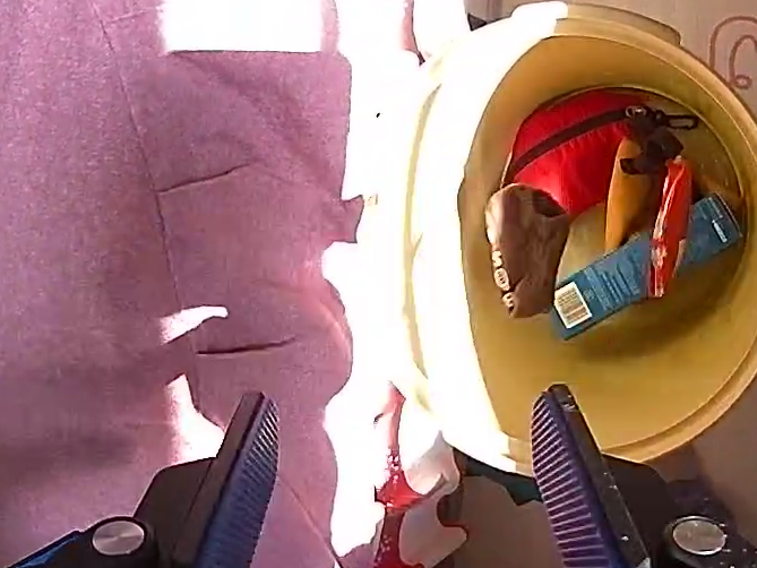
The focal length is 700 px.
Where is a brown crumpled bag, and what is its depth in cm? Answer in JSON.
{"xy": [525, 254], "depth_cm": 60.2}
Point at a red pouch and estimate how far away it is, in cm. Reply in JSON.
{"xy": [570, 140], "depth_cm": 59.3}
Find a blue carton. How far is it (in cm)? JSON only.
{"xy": [633, 282], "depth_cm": 53.9}
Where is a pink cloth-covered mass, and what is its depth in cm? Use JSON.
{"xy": [10, 208], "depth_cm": 24.6}
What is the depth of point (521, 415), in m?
0.471
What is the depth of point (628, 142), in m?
0.572
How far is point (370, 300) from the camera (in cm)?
44.1
